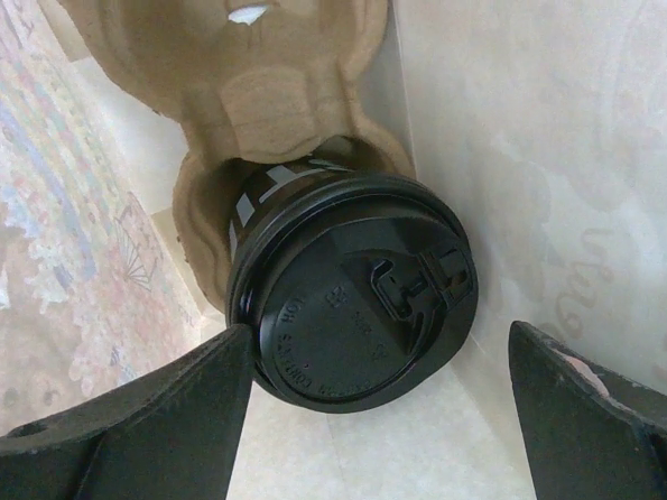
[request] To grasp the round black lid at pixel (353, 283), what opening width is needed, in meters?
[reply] about 0.075 m
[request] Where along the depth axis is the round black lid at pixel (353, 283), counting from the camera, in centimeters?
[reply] about 15.6 cm
